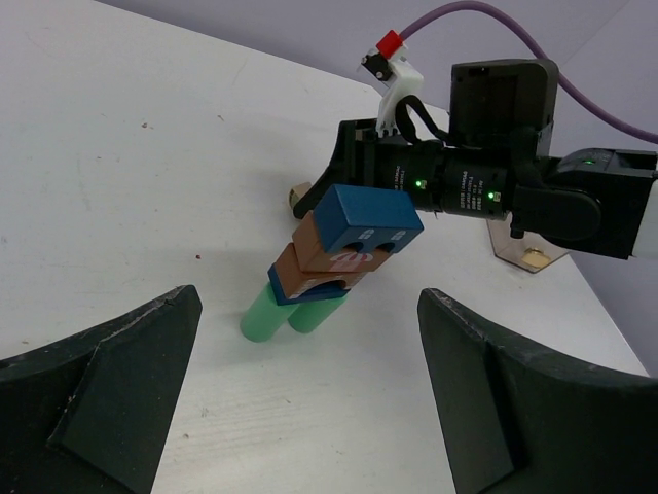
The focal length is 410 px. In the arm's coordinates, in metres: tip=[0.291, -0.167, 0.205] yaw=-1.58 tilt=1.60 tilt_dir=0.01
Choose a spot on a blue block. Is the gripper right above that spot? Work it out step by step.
Blue block: at (371, 218)
Spot straight below the gripper: (186, 434)
Gap right in the picture ≈ 0.046 m
Gap up in the picture ≈ 0.079 m
Picture right, in the arm's axes = (cos(yaw), sin(yaw)) = (cos(-1.58), sin(-1.58)) = (-0.009, -1.000)
Picture up, in the arm's axes = (-sin(yaw), cos(yaw)) = (1.000, -0.009)
Move = gap right × picture right + gap up × picture up = 0.046 × (-0.009, -1.000) + 0.079 × (1.000, -0.009) = (0.079, -0.047) m
New position = tip + move = (0.291, -0.167) + (0.079, -0.047) = (0.370, -0.214) m
Distance to move = √(0.079² + (-0.047)²) = 0.092 m
Lined up (within 0.02 m)? 0.092 ≥ 0.02, so no
